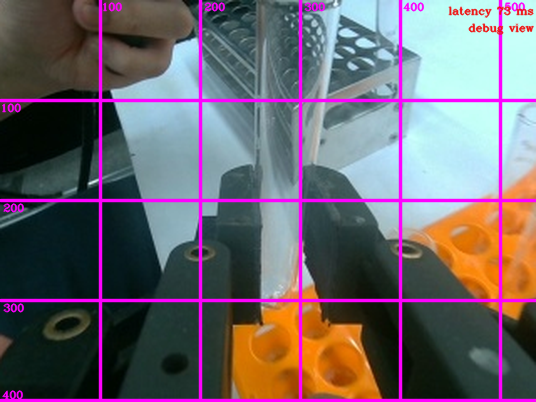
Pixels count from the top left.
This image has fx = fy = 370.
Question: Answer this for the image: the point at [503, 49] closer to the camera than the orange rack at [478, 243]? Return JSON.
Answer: {"answer": false}

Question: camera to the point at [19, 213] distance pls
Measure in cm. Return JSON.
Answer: {"answer_cm": 128.9}

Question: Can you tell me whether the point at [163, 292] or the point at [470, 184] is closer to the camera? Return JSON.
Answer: {"answer": "point at [163, 292]"}

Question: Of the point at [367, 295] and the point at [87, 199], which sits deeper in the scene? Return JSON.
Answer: {"answer": "point at [87, 199]"}

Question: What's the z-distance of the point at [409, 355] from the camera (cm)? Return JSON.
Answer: {"answer_cm": 6.2}

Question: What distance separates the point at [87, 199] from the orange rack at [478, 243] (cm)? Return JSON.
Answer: {"answer_cm": 35.2}

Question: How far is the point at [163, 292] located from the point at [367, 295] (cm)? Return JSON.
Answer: {"answer_cm": 4.2}

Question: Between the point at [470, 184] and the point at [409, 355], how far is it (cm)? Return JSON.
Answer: {"answer_cm": 24.5}

